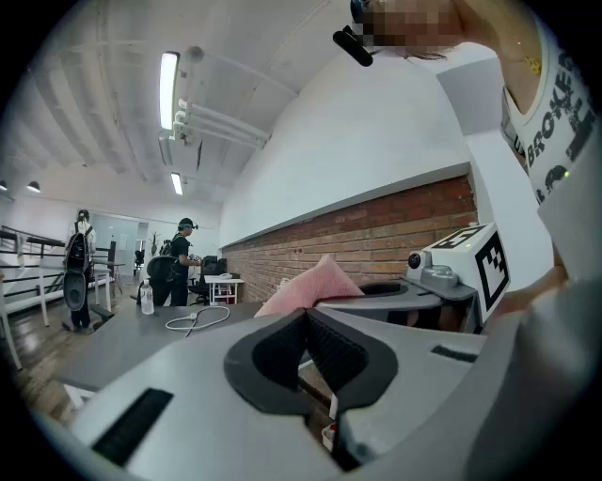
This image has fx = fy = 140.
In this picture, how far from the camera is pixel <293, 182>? 1.124 m
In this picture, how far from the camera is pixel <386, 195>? 0.648 m
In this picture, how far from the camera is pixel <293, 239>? 1.271 m
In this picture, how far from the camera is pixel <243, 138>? 1.763 m
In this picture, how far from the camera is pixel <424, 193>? 0.497 m
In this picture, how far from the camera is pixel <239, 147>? 2.415 m
